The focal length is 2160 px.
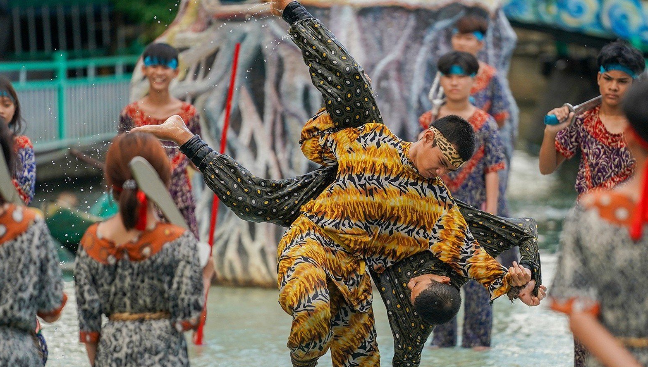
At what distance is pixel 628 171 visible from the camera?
10.2 metres

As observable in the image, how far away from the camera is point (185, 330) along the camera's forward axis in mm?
6819

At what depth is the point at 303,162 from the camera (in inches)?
624

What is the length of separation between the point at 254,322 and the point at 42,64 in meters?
9.84

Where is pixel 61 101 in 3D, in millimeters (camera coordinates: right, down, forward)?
(-2835, -886, 23280)

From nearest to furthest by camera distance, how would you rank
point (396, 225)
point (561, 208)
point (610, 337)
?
point (610, 337), point (396, 225), point (561, 208)

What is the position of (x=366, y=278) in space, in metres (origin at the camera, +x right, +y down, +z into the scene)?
(0.18, 0.41, 9.25)

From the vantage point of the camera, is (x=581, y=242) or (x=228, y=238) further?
(x=228, y=238)

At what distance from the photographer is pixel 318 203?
29.9 ft

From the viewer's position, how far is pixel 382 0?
631 inches

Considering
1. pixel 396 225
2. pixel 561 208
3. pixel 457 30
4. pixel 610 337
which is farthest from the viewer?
pixel 561 208

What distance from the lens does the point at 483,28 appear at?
14970 millimetres

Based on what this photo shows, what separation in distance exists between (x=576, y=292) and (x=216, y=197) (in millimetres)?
8725

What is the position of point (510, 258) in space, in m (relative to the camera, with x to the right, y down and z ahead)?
(1.21, 0.49, 13.98)

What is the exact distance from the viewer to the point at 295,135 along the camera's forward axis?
15.9 metres

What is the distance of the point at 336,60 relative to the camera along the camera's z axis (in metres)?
9.14

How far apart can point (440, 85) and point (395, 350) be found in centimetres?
406

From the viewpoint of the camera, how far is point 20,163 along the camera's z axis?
10440 millimetres

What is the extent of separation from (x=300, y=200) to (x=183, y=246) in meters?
2.70

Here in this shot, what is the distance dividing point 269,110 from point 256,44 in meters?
0.52

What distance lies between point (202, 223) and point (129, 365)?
9.56 metres

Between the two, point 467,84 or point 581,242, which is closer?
point 581,242
